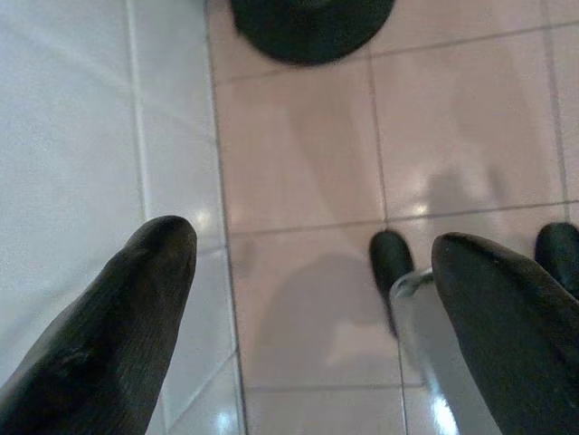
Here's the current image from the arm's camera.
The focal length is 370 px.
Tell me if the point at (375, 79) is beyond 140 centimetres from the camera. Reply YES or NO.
NO
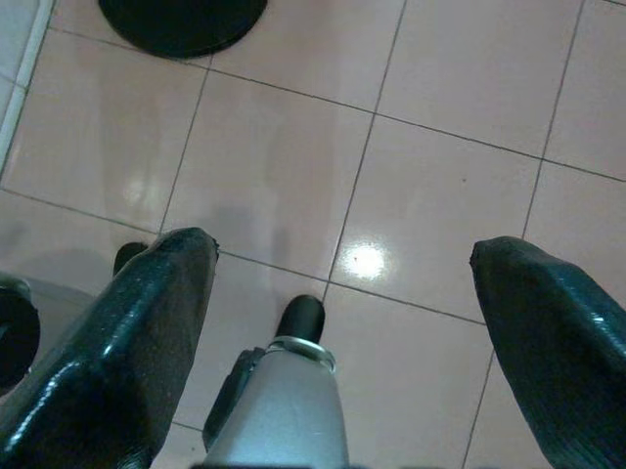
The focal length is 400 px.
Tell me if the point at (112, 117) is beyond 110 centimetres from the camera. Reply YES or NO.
NO
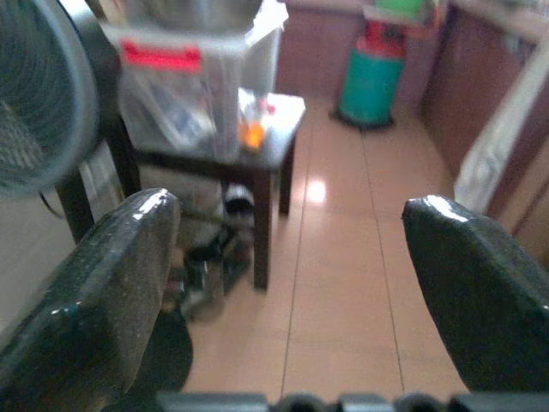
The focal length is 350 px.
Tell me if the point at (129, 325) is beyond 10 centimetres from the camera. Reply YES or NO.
NO
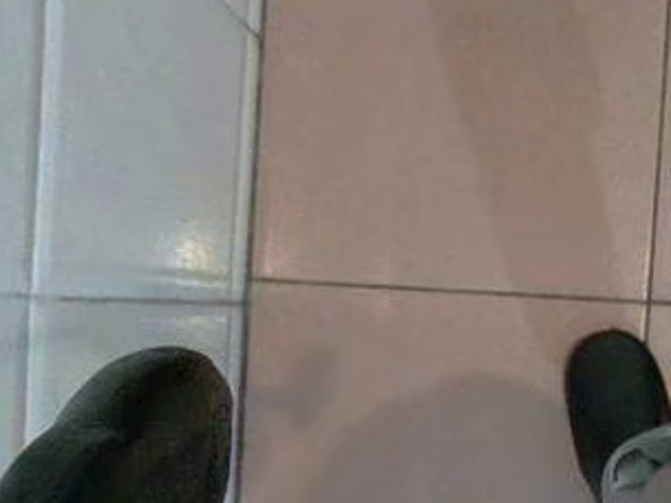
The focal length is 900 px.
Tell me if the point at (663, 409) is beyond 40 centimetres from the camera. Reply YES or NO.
YES
